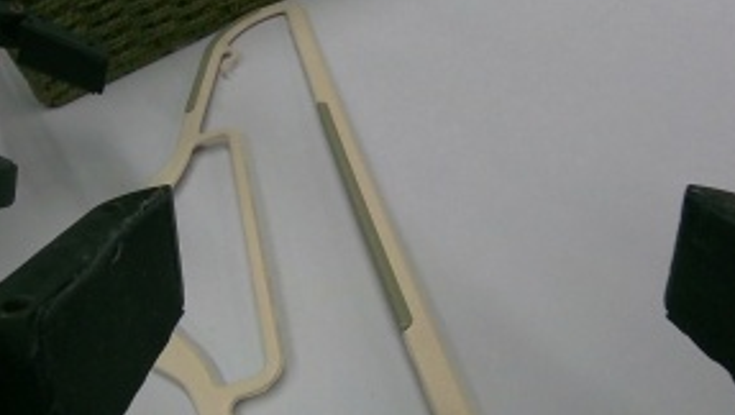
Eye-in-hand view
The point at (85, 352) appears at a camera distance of seven centimetres.
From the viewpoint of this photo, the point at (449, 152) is twenty-eight centimetres away.
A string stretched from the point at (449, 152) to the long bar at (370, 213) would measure six centimetres.
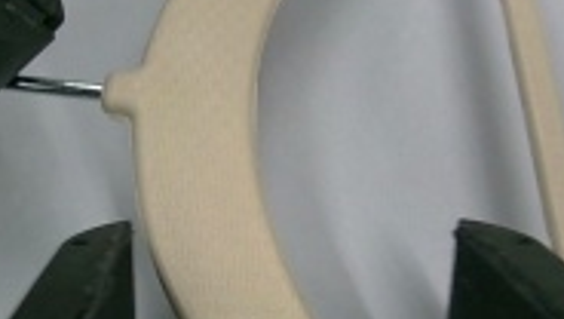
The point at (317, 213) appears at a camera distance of twelve centimetres.
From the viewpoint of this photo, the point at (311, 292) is eleven centimetres away.
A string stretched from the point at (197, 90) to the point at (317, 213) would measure three centimetres.
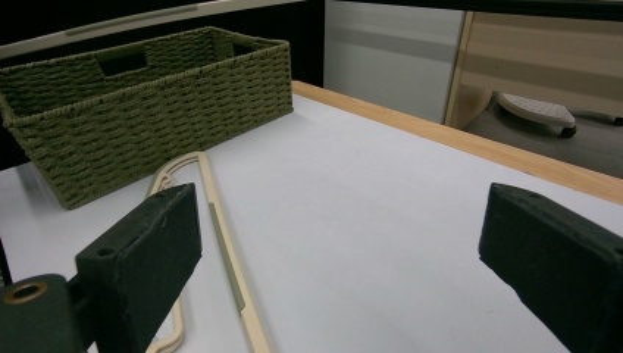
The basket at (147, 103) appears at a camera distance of forty centimetres.
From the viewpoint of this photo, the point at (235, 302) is twenty-eight centimetres away.
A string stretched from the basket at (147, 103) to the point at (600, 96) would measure one hundred forty-two centimetres.
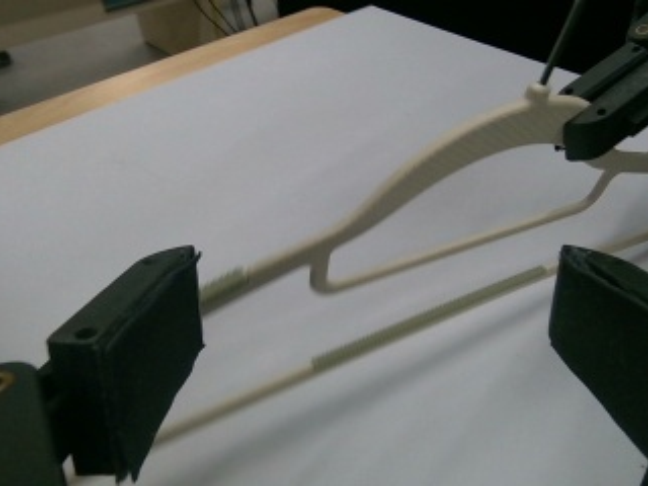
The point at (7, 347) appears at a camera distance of twenty-five centimetres.
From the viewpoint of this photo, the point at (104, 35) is two hundred two centimetres away.
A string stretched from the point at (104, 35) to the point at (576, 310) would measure two hundred forty-one centimetres.
